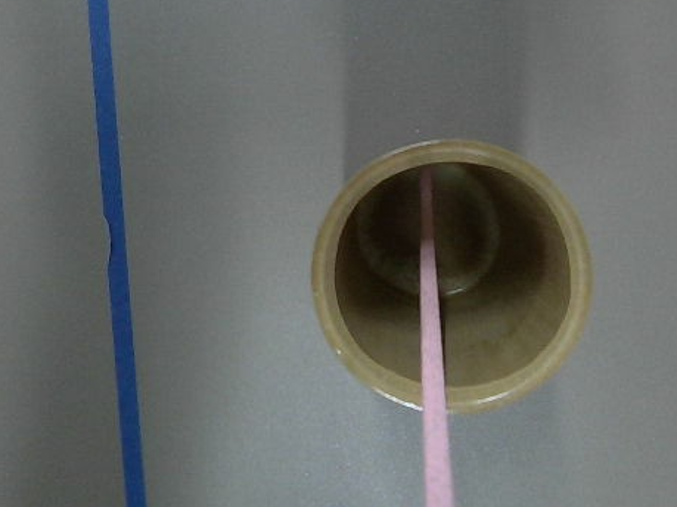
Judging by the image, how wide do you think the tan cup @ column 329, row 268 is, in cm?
8.3cm
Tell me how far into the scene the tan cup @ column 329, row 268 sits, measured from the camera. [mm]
204mm
